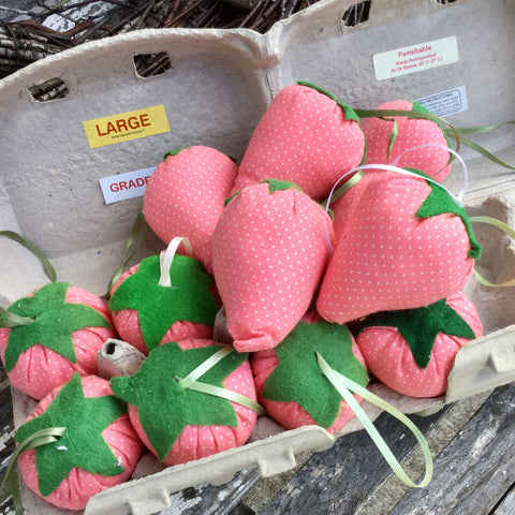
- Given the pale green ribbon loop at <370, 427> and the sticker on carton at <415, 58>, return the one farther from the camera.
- The sticker on carton.
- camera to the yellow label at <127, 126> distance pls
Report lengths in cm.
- About 41.2 centimetres.
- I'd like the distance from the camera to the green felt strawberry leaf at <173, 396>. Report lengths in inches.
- About 12.4 inches.
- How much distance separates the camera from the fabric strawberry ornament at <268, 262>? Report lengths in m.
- About 0.311 metres.
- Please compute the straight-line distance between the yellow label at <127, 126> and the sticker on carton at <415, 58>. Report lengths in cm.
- About 15.3 centimetres.
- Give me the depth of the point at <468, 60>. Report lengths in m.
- About 0.427 metres.
